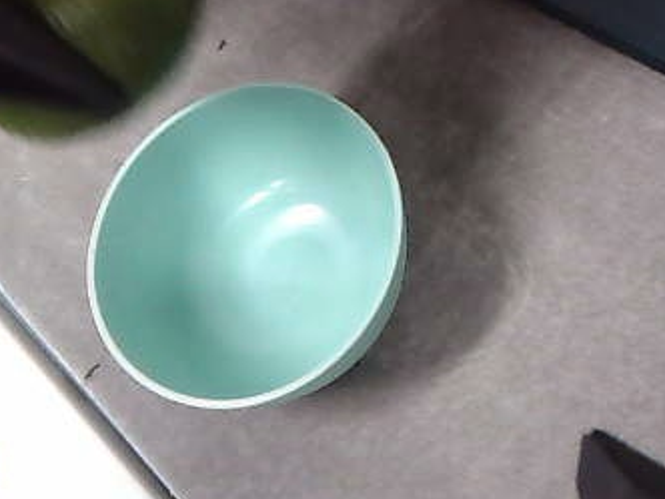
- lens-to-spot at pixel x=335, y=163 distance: 344 millimetres
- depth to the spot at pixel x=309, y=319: 349 millimetres
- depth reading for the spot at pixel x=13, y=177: 431 millimetres
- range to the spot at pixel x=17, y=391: 390 millimetres
